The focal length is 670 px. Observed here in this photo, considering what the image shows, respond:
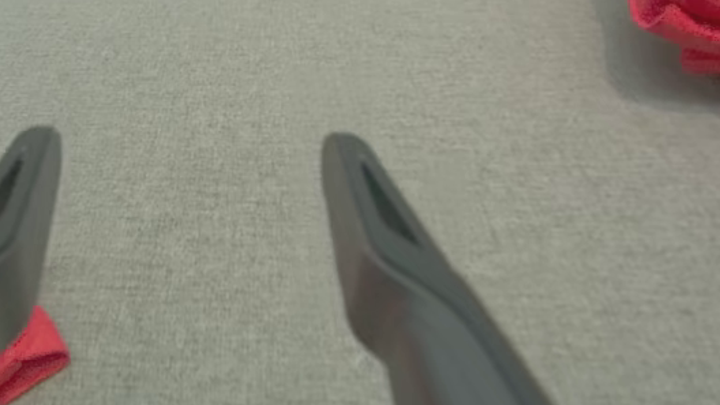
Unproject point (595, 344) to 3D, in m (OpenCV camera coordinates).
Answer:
(0.058, 0.035, 0.194)

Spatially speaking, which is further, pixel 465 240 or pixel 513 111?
pixel 513 111

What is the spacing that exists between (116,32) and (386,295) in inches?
10.77

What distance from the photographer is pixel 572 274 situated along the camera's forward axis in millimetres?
209

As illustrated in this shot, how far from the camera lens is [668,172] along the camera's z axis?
0.24 metres

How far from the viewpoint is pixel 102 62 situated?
0.28 m

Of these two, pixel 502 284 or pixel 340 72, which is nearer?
pixel 502 284

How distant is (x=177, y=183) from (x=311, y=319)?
0.07 metres

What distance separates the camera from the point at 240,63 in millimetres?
285

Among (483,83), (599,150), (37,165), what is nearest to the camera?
(37,165)

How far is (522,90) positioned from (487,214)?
2.87 inches

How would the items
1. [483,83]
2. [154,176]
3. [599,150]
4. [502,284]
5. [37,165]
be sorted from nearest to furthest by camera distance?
[37,165]
[502,284]
[154,176]
[599,150]
[483,83]

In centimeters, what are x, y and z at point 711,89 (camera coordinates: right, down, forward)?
(12.8, -4.4, 27.9)

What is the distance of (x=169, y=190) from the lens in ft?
0.73

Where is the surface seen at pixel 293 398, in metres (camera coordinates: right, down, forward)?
(-0.017, 0.049, 0.174)

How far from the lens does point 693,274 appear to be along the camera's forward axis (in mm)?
212

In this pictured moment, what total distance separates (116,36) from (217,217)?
14.6 centimetres

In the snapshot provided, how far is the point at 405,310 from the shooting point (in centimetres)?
8.1

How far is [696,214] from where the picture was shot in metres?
0.23

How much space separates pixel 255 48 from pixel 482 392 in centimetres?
24.7

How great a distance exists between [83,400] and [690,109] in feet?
0.75

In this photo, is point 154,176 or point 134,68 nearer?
point 154,176

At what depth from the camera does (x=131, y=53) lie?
0.948 feet
